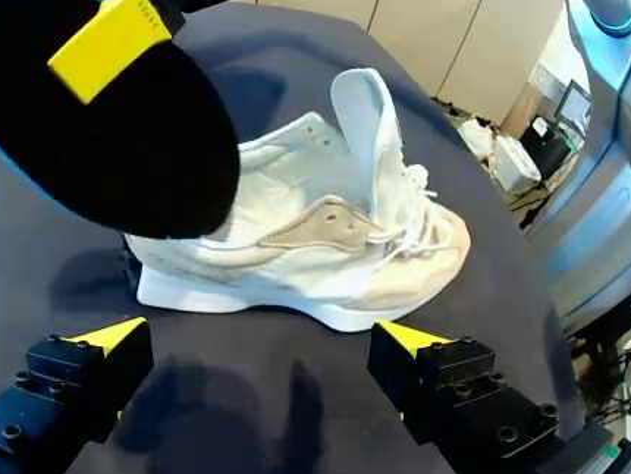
> What's the distance from my viewpoint to the spot at pixel (160, 455), in cm?
14.5
> What's the distance from my viewpoint to the shoe at (308, 229), in cm?
17.9
> What's the distance from my viewpoint to the spot at pixel (358, 16), in cm?
174.6
> What's the distance from my viewpoint to the spot at pixel (297, 357), in cm?
21.7
> What's the distance from my viewpoint to the spot at pixel (399, 402), in cm?
8.4
